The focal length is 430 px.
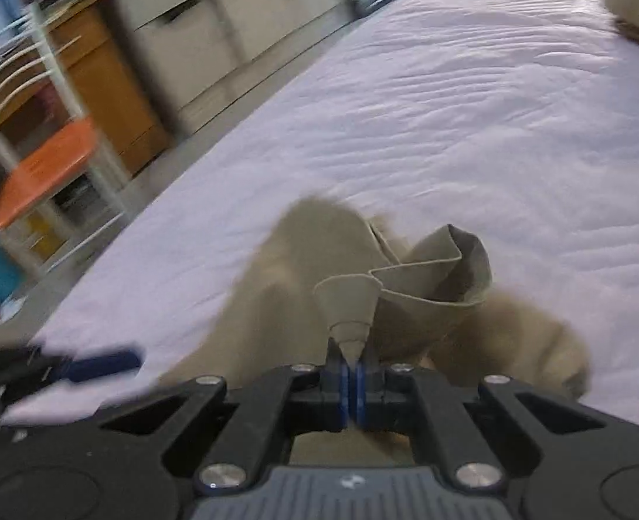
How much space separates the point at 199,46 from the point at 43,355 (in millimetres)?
1631

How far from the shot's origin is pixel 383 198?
354 millimetres

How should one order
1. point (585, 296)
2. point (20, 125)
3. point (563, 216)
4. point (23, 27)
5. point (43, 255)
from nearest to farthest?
point (585, 296)
point (563, 216)
point (23, 27)
point (20, 125)
point (43, 255)

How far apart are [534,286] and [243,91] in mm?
1764

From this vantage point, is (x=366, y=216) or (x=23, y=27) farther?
(x=23, y=27)

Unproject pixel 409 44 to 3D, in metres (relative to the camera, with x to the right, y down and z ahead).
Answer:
(0.115, -0.282, 0.516)

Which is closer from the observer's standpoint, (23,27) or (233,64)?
(23,27)

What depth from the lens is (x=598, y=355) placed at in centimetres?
21.6

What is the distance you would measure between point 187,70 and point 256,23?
0.381 meters

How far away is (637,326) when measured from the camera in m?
0.216

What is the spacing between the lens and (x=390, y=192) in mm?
357

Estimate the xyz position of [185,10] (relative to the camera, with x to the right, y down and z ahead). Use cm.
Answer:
(-53.1, -94.5, 142.5)

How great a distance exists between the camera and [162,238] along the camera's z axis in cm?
43.8

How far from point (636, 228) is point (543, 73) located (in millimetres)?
228

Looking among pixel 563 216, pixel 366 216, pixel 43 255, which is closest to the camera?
pixel 563 216

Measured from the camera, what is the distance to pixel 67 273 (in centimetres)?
138.5

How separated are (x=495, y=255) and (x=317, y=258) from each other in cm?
12.5

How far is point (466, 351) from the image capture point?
0.721ft

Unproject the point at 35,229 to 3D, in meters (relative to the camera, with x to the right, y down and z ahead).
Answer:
(-1.064, -0.100, 1.380)

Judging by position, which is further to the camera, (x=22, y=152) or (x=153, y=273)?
(x=22, y=152)

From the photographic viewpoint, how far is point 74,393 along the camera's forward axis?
1.116 feet

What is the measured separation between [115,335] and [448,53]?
1.557 ft

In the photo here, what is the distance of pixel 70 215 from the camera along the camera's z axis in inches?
64.10
